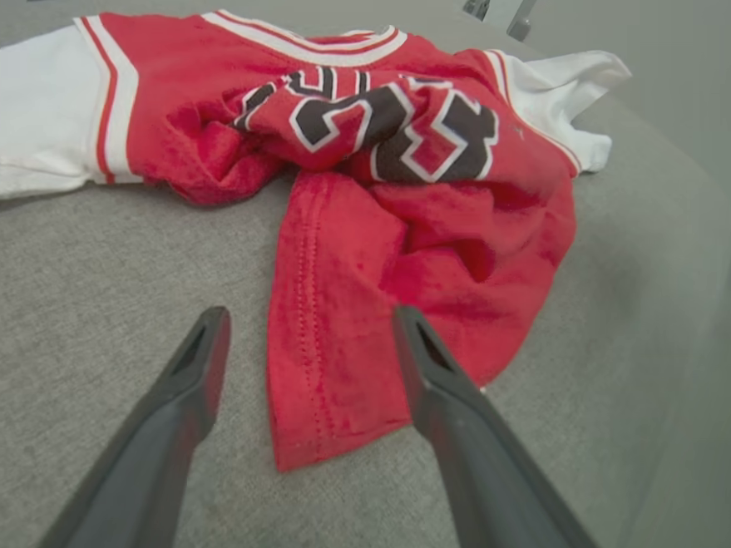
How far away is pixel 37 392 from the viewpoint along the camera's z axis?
109mm

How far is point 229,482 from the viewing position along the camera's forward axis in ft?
0.39

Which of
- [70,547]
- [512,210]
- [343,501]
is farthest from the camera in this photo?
[512,210]

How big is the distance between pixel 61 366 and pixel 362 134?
0.423 ft

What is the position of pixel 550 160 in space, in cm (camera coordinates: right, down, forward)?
(8.3, -5.1, 19.5)

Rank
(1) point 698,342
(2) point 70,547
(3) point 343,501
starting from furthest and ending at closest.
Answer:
(1) point 698,342, (3) point 343,501, (2) point 70,547

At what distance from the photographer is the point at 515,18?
1031 millimetres

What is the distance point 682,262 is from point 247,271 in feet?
1.04

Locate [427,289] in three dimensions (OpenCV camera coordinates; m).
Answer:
(0.022, 0.006, 0.153)

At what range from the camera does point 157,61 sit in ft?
0.69

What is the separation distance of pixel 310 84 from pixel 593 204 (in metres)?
0.24

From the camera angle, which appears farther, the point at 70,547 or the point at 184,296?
the point at 184,296

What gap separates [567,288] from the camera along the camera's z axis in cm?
24.6

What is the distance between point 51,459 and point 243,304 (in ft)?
0.25

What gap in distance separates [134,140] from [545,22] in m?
1.12

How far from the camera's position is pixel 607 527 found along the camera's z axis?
0.531ft

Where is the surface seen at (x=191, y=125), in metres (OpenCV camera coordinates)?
(-0.073, -0.062, 0.166)

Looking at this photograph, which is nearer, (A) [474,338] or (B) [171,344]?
(B) [171,344]

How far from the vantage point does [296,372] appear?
0.13 m

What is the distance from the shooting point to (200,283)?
0.495 ft

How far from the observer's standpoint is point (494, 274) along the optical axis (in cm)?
17.2

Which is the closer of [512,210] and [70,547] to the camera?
[70,547]

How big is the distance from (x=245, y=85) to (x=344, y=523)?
19.5 cm
